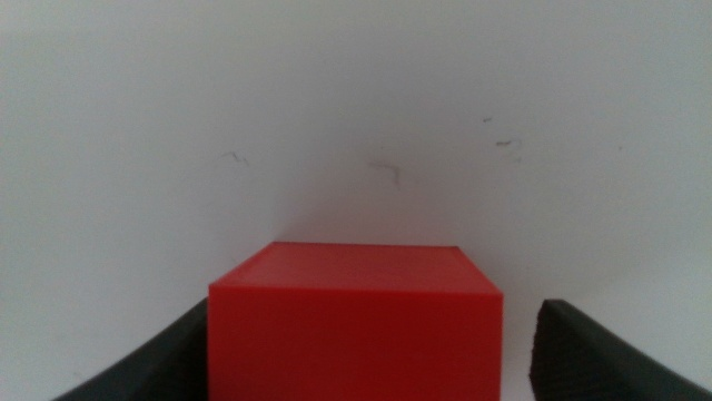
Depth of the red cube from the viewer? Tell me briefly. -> Approximately 9.3 centimeters.
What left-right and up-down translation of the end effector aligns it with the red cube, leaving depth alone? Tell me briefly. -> Translate 0.8 centimeters left and 1.7 centimeters up.
